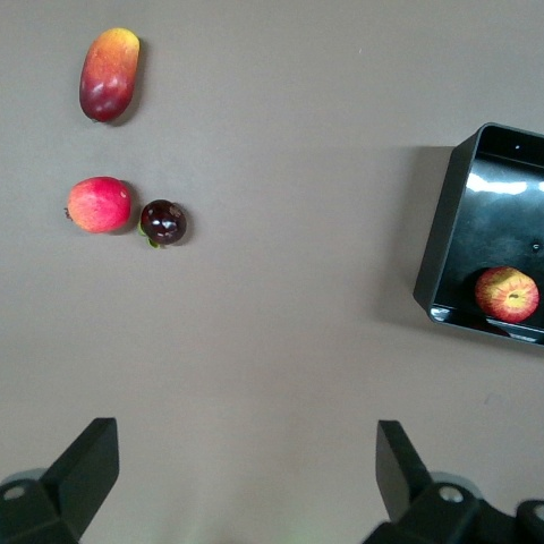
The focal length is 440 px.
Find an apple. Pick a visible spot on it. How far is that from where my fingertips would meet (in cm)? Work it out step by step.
Where the fingertips would meet: pixel (246, 443), depth ~ 16.4 cm
Apple: pixel (506, 294), depth ~ 55.8 cm
Ahead = object depth - fingertip depth = 55.8 - 16.4 = 39.4 cm
Right of the fingertips ~ 30.6 cm
Down from the fingertips ~ -4.0 cm
Straight-line distance = sqrt(ahead**2 + right**2 + down**2) = sqrt(39.4**2 + 30.6**2 + (-4.0)**2) = 50.0 cm
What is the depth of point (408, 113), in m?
0.595
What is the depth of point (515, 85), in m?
0.587
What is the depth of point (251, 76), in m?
0.593
